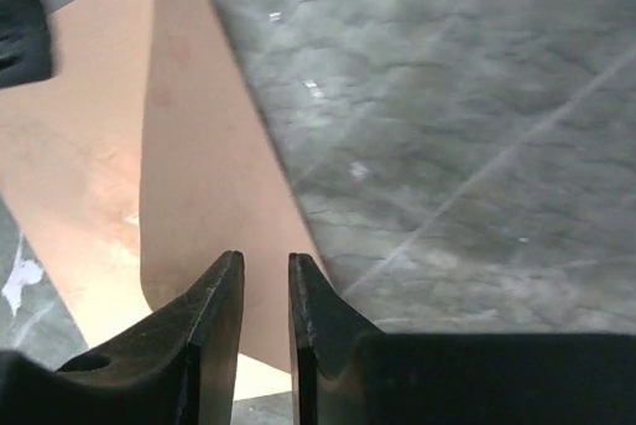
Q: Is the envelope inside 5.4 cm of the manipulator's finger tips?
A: no
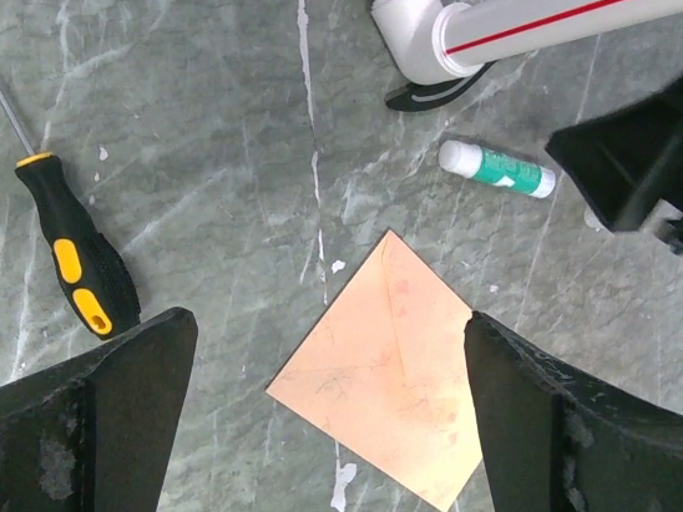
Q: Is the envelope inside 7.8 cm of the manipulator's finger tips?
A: no
